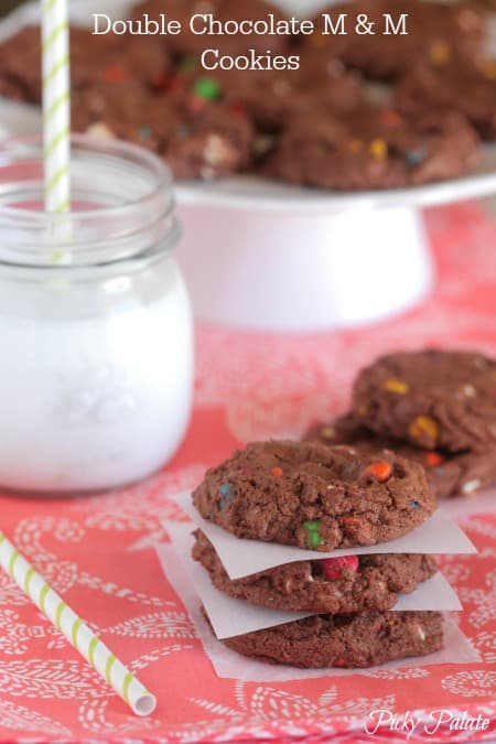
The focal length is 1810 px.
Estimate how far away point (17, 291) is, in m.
0.591
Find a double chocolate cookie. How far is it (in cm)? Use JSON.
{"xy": [314, 496], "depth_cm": 52.7}
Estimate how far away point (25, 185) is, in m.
0.651
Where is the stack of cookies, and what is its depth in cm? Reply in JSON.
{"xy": [323, 525], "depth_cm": 52.0}
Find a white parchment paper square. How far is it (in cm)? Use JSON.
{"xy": [284, 672], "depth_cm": 52.8}
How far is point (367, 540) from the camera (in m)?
0.520
